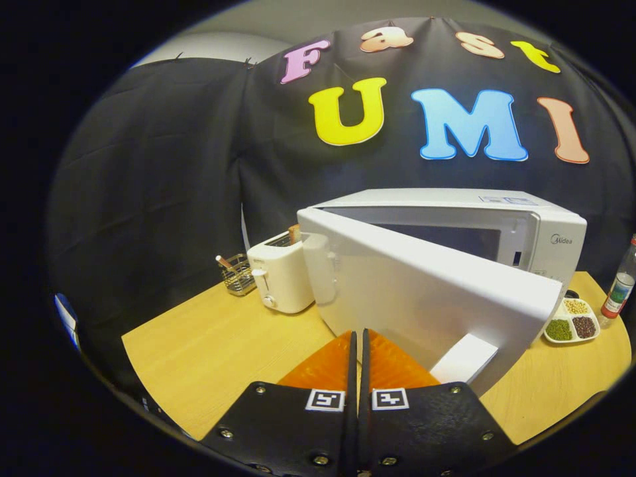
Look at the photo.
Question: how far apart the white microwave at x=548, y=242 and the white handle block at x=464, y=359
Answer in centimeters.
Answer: about 18.2 cm

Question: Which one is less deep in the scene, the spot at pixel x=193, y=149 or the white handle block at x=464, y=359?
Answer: the white handle block at x=464, y=359

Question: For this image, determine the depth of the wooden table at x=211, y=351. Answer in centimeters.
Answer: about 34.0 cm

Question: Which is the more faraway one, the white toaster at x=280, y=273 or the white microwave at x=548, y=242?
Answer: the white toaster

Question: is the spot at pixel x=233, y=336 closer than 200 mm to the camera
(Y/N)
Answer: N

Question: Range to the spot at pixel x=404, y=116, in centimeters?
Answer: about 54.1 cm

